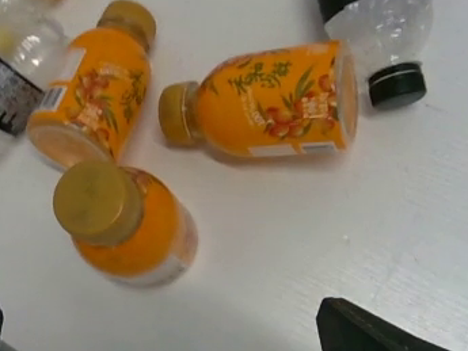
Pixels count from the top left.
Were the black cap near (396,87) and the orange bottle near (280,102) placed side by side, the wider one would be the orange bottle.
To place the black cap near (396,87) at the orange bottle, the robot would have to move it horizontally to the left in the image.
